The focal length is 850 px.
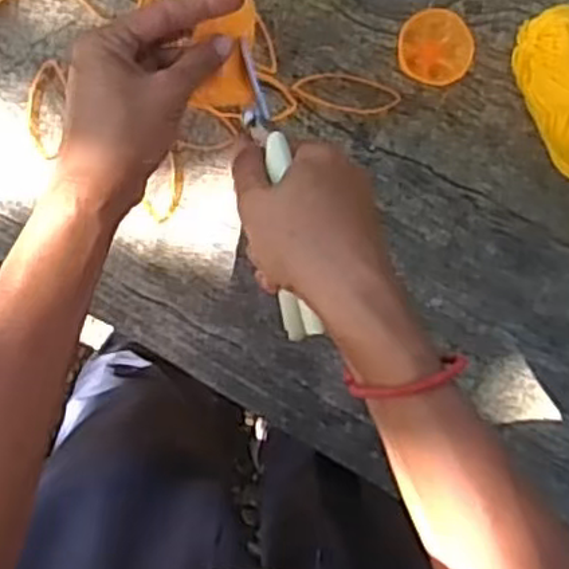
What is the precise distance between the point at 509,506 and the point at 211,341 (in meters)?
0.25

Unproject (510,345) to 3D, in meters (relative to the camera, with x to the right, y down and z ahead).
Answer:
(0.150, 0.037, 0.590)

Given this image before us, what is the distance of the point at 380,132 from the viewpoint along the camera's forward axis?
1.848 ft

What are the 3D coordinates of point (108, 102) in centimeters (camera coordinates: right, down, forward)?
(-8.4, -8.7, 39.5)

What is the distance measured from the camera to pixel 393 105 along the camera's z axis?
0.56 meters

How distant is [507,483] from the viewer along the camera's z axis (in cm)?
37.4

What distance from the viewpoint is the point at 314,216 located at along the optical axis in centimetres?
39.6

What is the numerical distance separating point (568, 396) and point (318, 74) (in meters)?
0.27

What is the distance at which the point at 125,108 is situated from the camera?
0.40 meters

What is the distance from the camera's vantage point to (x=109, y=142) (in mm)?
392

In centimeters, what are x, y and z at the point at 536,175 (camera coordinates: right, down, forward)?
(16.8, -7.5, 57.5)

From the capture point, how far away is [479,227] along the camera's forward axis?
0.58 meters

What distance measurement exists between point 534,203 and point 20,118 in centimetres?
34.4

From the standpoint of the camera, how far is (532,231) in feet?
1.90

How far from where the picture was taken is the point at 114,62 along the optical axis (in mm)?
403

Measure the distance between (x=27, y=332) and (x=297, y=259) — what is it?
12.4 centimetres
